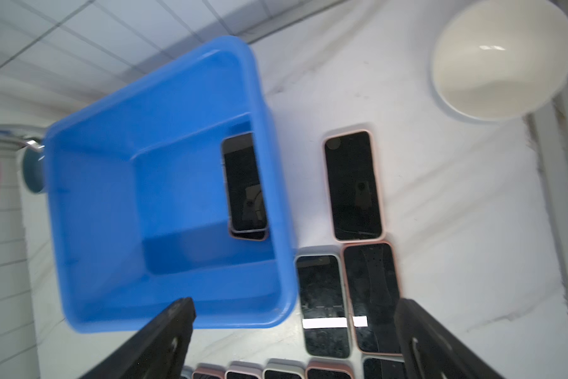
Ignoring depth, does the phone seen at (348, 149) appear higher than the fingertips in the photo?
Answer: Yes.
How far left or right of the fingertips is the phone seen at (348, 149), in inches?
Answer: Best guess: 2.9 in right.
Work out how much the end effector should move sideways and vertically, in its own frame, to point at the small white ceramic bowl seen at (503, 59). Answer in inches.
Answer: The gripper should go 10.2 in right and 4.2 in up.
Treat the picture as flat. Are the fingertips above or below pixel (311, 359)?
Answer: In the picture, the fingertips are above pixel (311, 359).
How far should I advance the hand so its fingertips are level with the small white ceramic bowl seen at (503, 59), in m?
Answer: Approximately 0.246 m.
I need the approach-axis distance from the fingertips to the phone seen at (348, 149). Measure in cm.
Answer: Approximately 24.2 cm.
